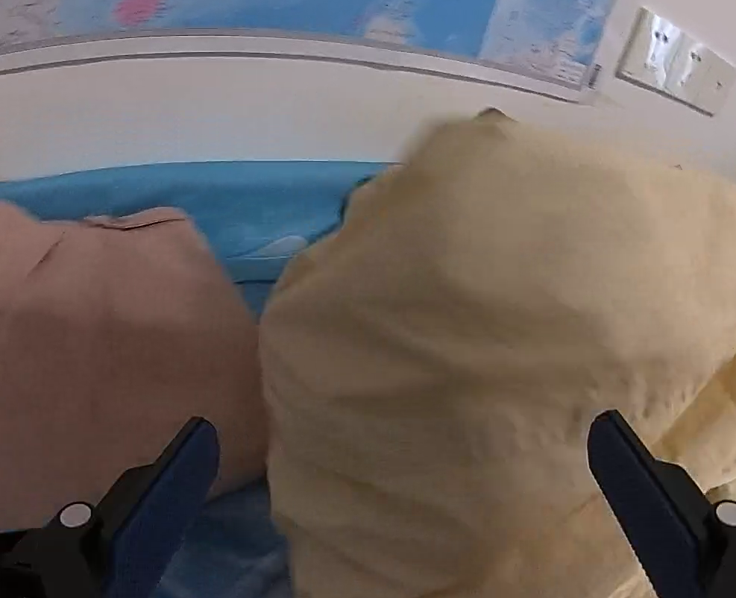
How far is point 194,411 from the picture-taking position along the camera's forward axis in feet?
0.661

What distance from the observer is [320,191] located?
36.7 centimetres

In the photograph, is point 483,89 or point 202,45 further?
point 483,89

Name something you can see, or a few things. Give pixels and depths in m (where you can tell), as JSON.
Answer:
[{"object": "pink garment", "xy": [5, 344]}, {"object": "blue bed sheet", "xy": [221, 597], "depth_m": 0.162}, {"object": "large cream padded jacket", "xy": [475, 314]}]

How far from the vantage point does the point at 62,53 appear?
0.229 meters

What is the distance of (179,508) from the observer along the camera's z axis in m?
0.086

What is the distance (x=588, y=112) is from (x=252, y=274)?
0.378 metres

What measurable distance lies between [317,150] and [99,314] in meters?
0.225

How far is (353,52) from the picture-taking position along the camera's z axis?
311 millimetres

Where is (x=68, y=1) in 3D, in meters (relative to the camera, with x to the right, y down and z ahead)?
(-0.203, -0.193, 0.206)

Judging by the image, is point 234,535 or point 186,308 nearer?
point 234,535

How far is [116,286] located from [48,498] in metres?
0.120

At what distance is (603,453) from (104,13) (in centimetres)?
35.0

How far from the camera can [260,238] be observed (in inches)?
13.95

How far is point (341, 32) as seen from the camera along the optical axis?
0.972 feet

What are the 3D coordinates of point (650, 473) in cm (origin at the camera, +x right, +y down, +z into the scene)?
(5.5, 3.5, 7.3)

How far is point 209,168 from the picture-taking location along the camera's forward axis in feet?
1.092

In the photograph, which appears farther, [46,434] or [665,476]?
[46,434]
